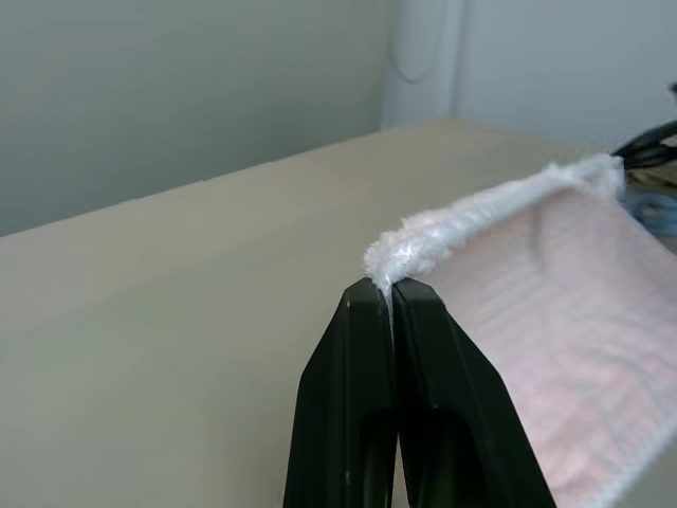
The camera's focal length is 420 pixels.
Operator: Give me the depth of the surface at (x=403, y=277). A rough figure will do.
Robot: 0.09 metres
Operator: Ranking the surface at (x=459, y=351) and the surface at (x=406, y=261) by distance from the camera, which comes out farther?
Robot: the surface at (x=406, y=261)
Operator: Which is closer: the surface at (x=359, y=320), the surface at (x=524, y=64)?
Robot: the surface at (x=359, y=320)
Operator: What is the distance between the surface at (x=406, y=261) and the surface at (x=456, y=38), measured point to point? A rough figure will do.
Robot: 0.99 metres
